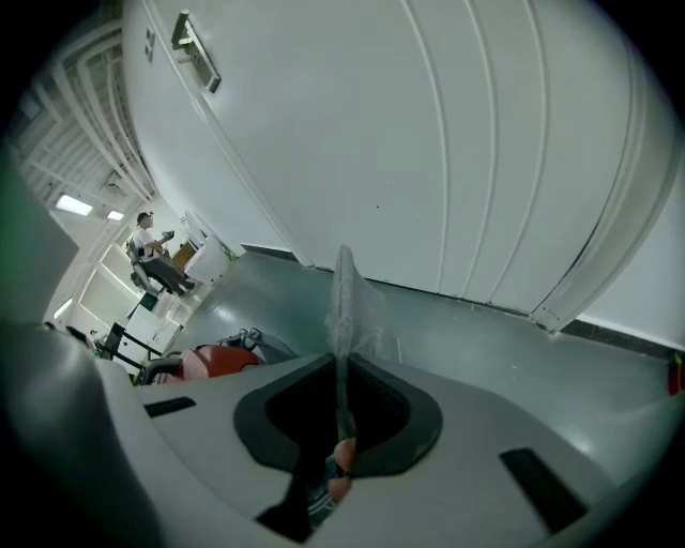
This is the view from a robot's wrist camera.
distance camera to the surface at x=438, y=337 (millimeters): 428
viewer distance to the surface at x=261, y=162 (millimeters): 409
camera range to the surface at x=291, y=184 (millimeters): 435
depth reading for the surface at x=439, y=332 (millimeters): 435
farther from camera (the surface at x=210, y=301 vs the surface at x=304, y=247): surface at x=210, y=301
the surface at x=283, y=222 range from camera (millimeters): 633
